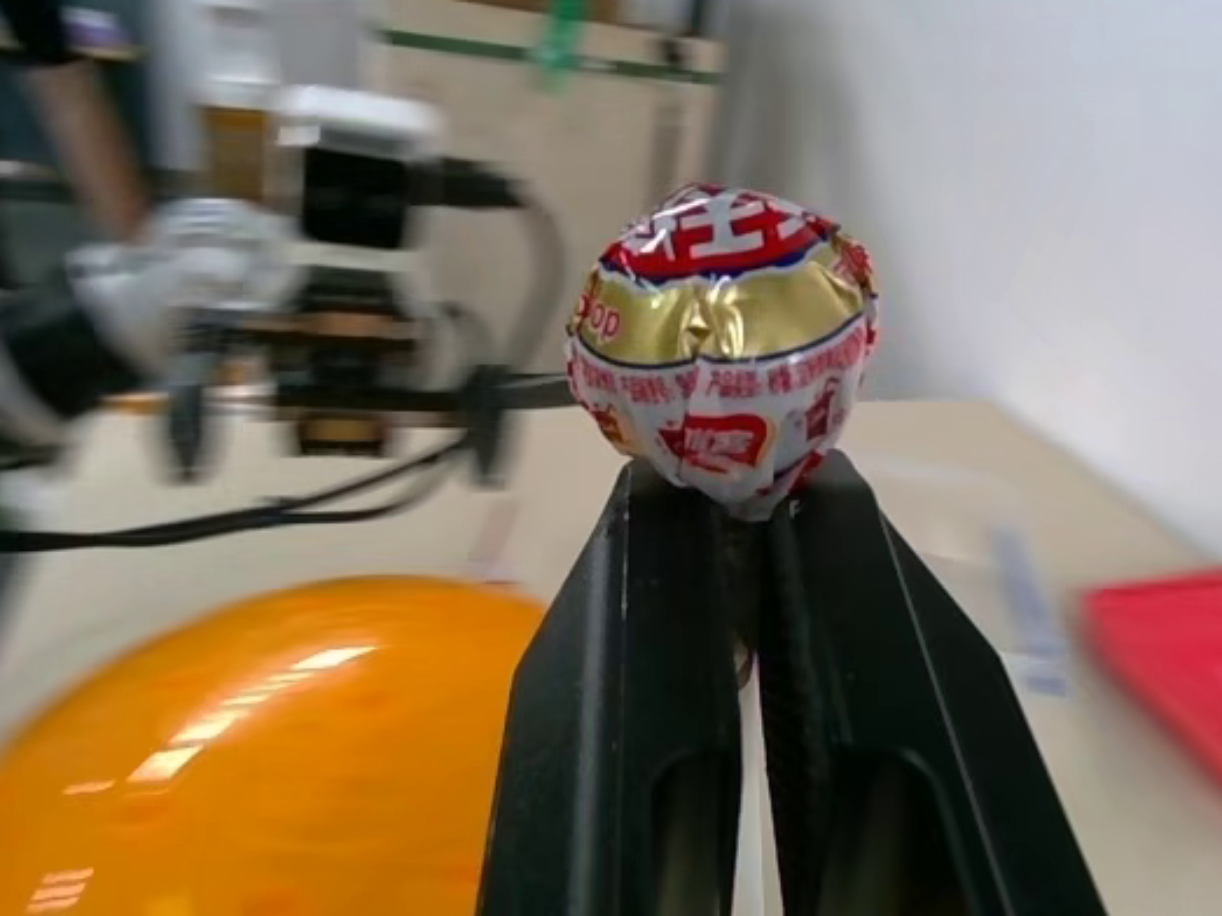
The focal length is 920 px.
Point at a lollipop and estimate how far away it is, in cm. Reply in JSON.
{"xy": [725, 349], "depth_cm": 6.8}
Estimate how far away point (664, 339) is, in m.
0.070
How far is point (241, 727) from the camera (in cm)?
17.0
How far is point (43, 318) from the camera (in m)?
0.338
